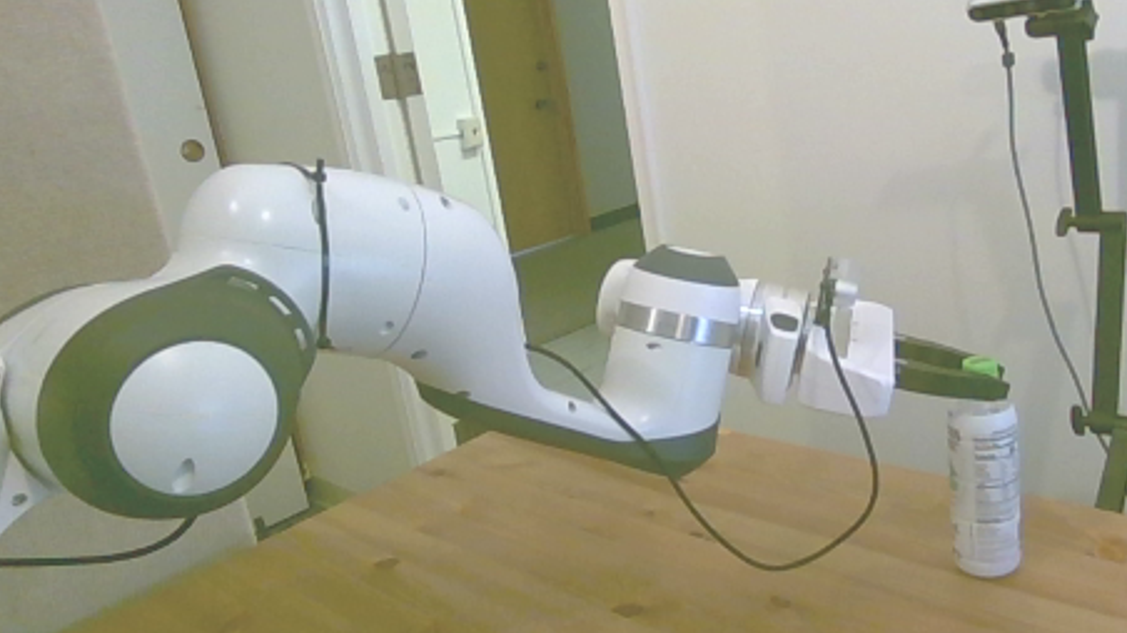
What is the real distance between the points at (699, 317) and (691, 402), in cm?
6.4
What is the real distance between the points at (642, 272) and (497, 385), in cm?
15.4
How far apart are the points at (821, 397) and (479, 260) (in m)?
0.294
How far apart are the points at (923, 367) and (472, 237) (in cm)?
39.2
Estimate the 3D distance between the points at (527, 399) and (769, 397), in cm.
20.8
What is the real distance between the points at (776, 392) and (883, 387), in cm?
8.6
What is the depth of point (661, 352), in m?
0.738
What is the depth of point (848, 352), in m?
0.793
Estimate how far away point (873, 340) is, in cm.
83.2
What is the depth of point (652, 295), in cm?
74.2
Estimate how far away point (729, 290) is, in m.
0.753
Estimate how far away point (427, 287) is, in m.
0.591
